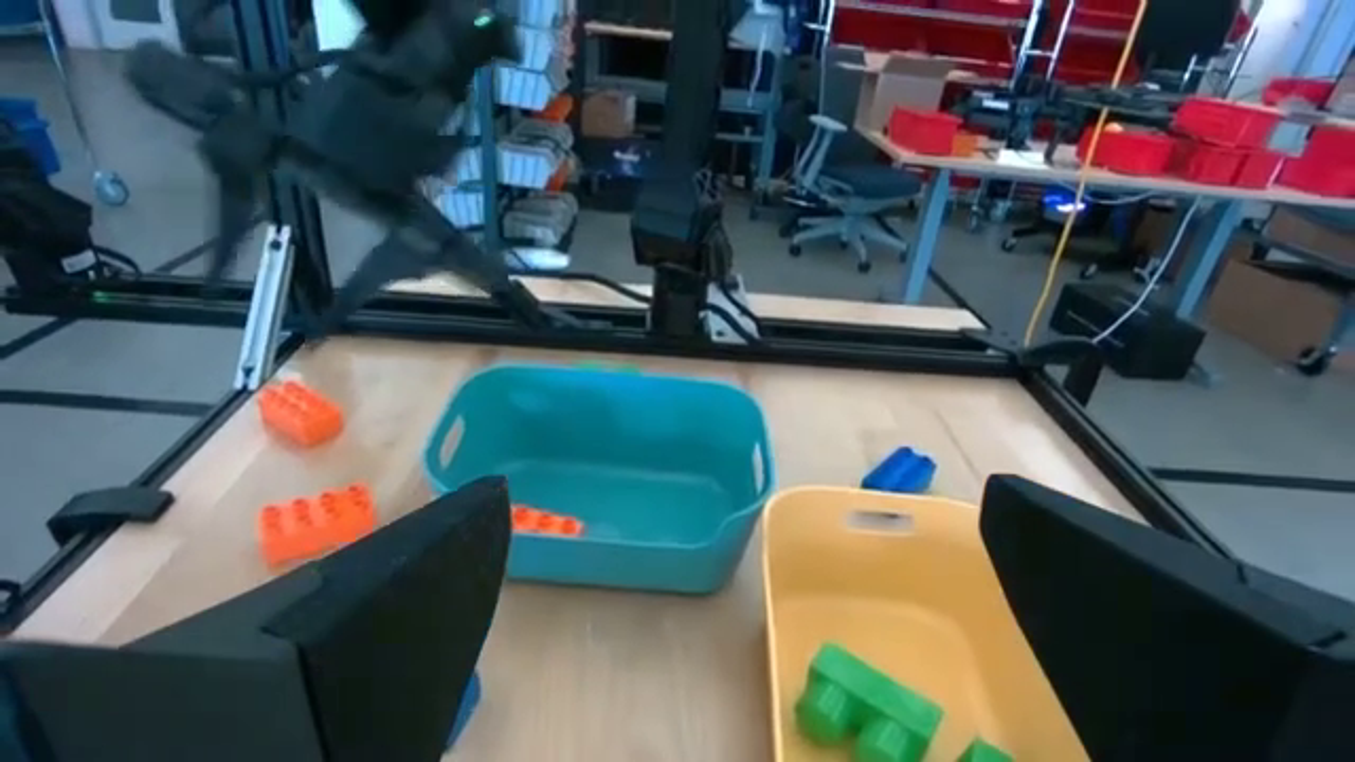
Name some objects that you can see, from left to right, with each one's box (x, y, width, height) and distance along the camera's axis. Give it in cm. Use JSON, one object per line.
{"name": "orange toy block", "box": [258, 381, 85, 66], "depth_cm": 50.8}
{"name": "orange toy block", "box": [258, 485, 119, 80], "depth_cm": 40.2}
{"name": "teal plastic bin", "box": [426, 366, 347, 229], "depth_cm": 50.0}
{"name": "orange toy block", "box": [512, 504, 72, 34], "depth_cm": 41.7}
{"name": "cardboard box", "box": [582, 91, 53, 49], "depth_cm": 381.9}
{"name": "yellow plastic bin", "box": [764, 487, 322, 275], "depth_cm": 40.3}
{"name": "office chair", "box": [790, 114, 131, 159], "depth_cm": 351.0}
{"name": "green toy block", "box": [796, 643, 146, 119], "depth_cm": 32.4}
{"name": "cardboard box", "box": [843, 53, 114, 78], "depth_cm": 259.6}
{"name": "blue toy block", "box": [862, 447, 74, 46], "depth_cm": 50.8}
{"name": "red storage bin", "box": [887, 108, 74, 47], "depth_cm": 237.3}
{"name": "red storage bin", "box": [1076, 129, 97, 47], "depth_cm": 238.1}
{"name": "red storage bin", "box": [1171, 138, 78, 48], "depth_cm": 236.6}
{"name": "red storage bin", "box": [1173, 97, 108, 51], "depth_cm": 234.5}
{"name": "cardboard box", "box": [1207, 258, 148, 112], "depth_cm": 297.4}
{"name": "red storage bin", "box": [1234, 150, 53, 40], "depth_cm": 236.3}
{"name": "red storage bin", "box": [1277, 157, 78, 42], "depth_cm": 244.2}

